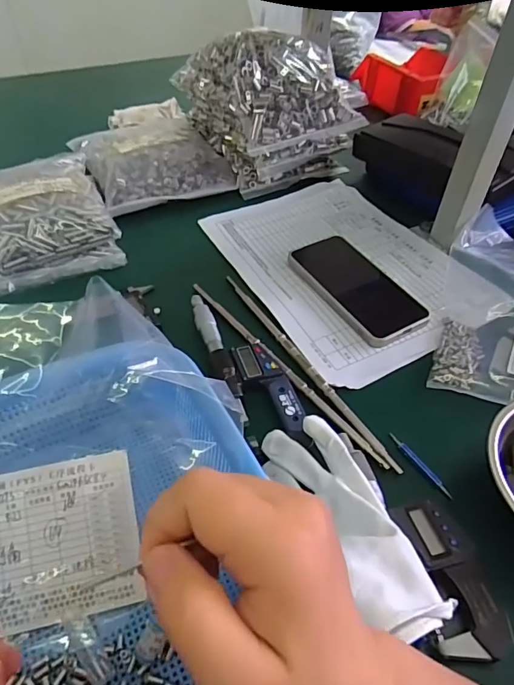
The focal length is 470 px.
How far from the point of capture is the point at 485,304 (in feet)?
1.519

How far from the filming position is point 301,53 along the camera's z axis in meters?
0.570

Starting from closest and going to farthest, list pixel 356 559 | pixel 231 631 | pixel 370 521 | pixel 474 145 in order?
pixel 231 631 < pixel 356 559 < pixel 370 521 < pixel 474 145

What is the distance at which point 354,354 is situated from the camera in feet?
1.396

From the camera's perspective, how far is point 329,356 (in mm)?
423

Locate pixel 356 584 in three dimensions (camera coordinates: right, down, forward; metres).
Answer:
(0.050, 0.122, 0.235)

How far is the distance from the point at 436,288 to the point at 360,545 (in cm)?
31.0

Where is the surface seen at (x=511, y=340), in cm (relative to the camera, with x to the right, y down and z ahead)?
(23.2, -0.1, 42.4)

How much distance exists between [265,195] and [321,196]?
0.073m

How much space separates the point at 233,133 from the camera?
628mm

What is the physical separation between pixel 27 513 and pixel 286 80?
1.706 feet

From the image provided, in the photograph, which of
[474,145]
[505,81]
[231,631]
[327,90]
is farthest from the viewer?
[327,90]

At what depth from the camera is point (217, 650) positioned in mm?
136

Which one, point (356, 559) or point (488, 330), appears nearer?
point (356, 559)

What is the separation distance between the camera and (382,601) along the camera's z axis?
22.4 cm

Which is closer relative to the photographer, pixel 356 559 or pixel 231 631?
pixel 231 631

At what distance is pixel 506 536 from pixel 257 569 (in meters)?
0.266

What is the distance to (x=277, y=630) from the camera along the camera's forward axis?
141 mm

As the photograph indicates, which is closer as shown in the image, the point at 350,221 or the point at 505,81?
the point at 505,81

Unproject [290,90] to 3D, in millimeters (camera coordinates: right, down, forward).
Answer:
(39, -295, 545)

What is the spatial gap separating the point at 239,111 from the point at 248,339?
294 millimetres

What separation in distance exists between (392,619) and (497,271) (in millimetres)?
370

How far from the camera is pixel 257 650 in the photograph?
0.139 metres
